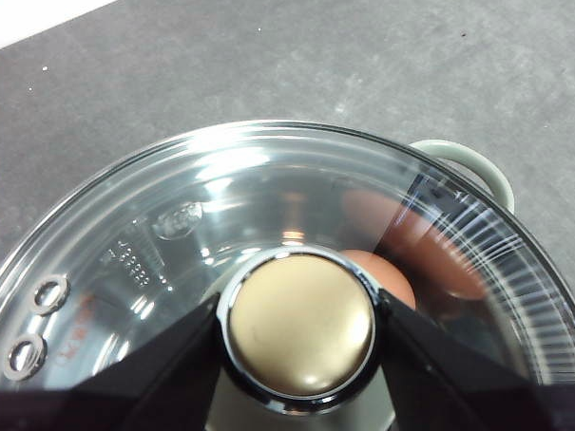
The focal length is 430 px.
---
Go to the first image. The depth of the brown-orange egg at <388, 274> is 9.1 inches.
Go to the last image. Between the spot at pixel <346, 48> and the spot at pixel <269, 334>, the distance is 16.1 inches.
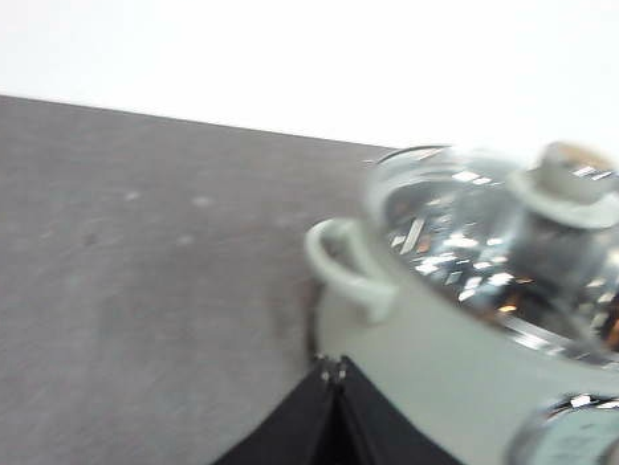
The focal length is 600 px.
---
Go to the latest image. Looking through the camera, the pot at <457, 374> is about 12.2 inches away.
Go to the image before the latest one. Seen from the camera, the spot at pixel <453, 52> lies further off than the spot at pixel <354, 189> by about 9.0 inches.
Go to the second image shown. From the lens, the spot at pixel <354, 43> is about 29.3 inches away.
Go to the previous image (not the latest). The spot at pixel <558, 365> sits 6.8 inches from the camera.
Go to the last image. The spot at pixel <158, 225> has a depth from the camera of 21.6 inches.
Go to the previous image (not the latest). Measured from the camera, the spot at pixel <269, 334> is 4.1 inches away.
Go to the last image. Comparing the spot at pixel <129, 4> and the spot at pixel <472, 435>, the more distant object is the spot at pixel <129, 4>.
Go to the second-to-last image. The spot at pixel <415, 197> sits 8.6 inches from the camera.
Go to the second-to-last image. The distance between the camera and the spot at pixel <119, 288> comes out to 8.4 inches.
